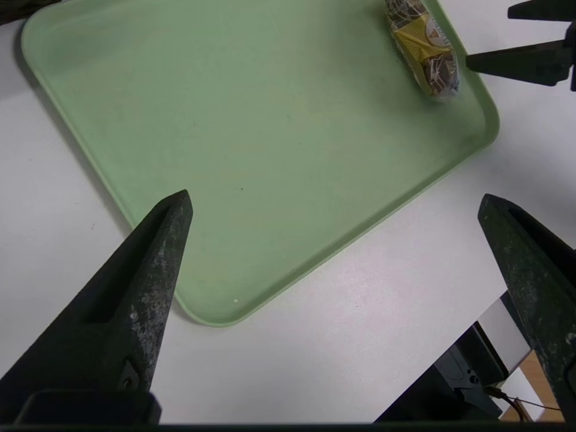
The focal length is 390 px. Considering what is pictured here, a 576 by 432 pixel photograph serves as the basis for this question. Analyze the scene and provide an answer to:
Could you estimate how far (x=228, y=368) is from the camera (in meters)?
0.30

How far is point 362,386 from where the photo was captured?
329 mm

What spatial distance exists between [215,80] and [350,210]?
0.16 metres

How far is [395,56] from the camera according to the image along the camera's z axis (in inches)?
15.56

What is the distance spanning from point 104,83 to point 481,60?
0.29 meters

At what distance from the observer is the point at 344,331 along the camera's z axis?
332mm

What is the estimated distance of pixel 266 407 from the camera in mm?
302

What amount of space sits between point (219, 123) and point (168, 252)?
0.790 ft

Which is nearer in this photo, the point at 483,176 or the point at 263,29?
the point at 263,29

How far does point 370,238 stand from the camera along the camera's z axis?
1.163ft

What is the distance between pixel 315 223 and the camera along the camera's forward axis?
13.31 inches

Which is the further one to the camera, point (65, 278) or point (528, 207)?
point (528, 207)

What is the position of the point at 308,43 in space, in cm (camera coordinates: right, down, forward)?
(2.0, -16.3, 36.5)

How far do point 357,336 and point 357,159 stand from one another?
0.16 meters

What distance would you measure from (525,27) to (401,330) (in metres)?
0.41

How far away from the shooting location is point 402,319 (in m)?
0.35

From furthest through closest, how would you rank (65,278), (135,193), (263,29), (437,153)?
1. (437,153)
2. (263,29)
3. (135,193)
4. (65,278)

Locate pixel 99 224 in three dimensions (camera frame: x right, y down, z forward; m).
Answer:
(-0.136, 0.006, 0.286)

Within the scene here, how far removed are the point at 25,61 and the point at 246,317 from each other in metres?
0.25

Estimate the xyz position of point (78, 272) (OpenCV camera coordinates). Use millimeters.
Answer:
(-147, 40, 277)

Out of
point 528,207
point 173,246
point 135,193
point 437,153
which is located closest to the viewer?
point 173,246

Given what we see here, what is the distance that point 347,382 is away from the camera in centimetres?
32.5
